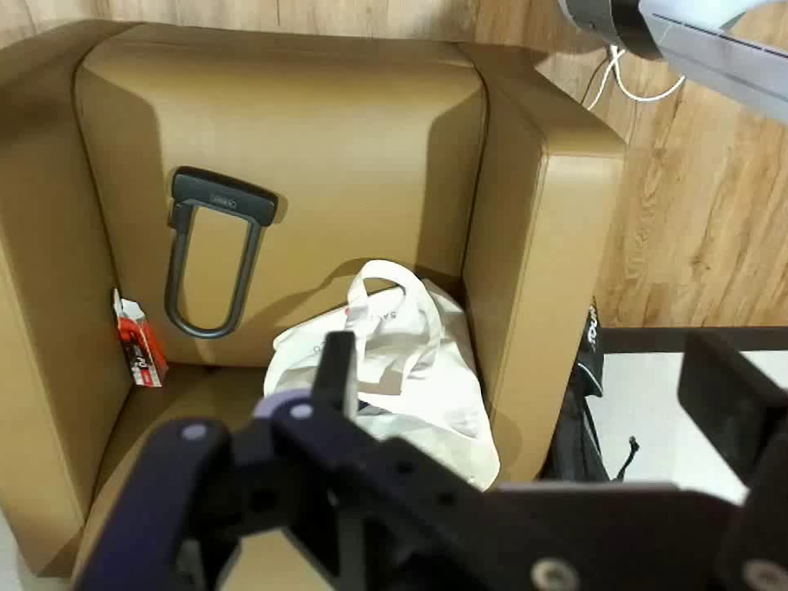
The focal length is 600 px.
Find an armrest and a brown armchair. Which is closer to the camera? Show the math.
Armrest: at (553, 158), depth ≈ 64.7 cm
Brown armchair: at (436, 165), depth ≈ 87.0 cm
Comparison: 64.7 < 87.0
Answer: armrest
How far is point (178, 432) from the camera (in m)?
0.10
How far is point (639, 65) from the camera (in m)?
1.31
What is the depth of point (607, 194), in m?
0.67
